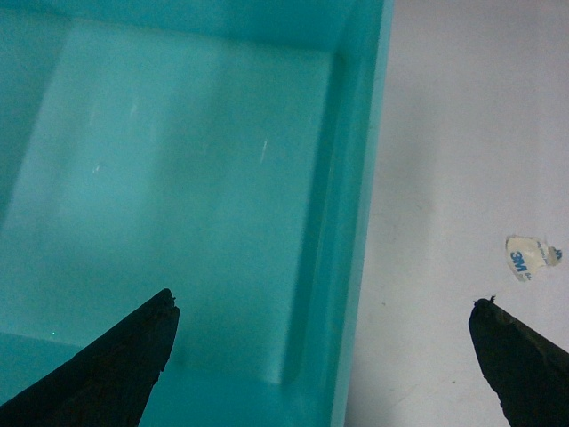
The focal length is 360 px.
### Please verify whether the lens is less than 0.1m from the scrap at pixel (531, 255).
no

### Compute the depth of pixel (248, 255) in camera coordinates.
I'd say 0.220m.

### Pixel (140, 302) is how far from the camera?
I'd say 0.213m.

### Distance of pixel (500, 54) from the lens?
Depth: 0.255m.

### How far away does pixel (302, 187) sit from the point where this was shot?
Approximately 0.230m.

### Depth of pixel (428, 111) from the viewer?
Close to 0.243m.

